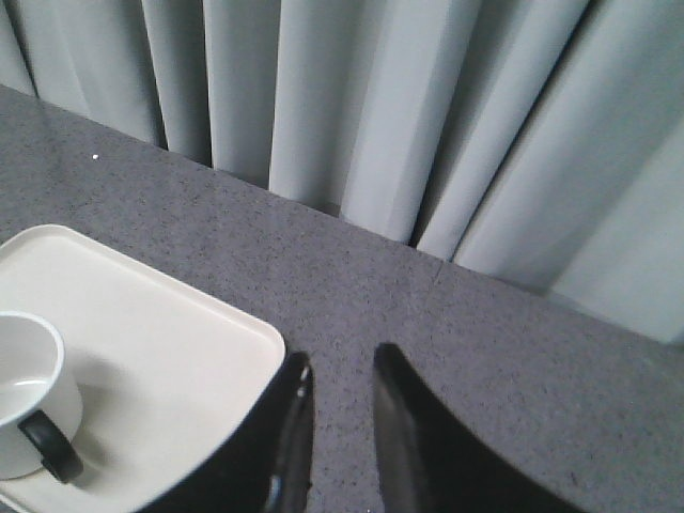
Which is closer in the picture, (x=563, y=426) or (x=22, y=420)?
(x=22, y=420)

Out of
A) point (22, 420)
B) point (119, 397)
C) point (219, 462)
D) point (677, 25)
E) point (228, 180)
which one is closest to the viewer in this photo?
point (219, 462)

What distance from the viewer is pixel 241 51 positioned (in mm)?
558

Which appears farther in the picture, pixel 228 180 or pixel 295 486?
pixel 228 180

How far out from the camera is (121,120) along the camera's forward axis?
675 millimetres

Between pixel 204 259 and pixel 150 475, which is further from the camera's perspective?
pixel 204 259

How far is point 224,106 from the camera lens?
605mm

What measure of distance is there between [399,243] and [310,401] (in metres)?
0.520

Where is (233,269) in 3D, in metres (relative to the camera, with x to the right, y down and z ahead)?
(-0.110, 0.027, 0.549)

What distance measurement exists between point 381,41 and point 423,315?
0.885 ft

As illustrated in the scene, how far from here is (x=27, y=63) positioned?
0.693 metres

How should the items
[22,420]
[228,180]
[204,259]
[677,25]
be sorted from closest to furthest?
[22,420] → [677,25] → [204,259] → [228,180]

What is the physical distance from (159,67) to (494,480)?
618mm

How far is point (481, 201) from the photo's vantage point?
0.548m

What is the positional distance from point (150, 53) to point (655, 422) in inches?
25.65

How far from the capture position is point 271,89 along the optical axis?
593 mm

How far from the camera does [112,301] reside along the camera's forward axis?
50.0 centimetres

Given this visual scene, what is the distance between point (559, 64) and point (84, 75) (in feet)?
1.772

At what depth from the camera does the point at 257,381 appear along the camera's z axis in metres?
0.461

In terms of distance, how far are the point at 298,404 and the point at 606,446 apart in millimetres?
467

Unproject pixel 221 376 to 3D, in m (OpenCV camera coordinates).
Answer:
(-0.102, 0.115, 0.459)

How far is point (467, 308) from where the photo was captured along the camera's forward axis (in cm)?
55.3

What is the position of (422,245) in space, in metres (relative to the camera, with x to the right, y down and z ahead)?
(0.097, 0.001, 0.607)
